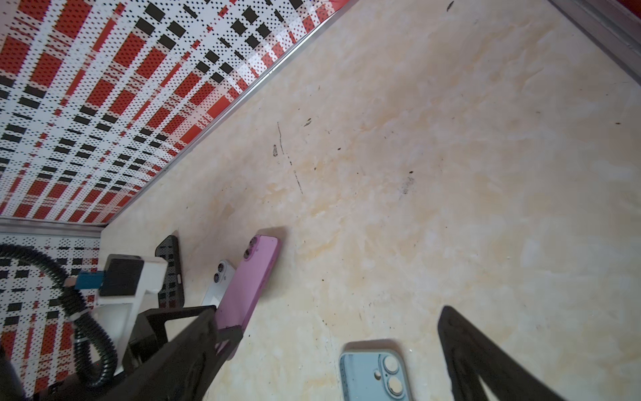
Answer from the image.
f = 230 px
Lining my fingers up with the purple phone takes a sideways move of 109 mm left.
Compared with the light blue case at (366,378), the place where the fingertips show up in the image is higher.
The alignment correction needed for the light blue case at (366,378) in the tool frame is 47 mm right and 189 mm down.
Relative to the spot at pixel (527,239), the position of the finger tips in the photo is lower.
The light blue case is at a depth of 245 mm.
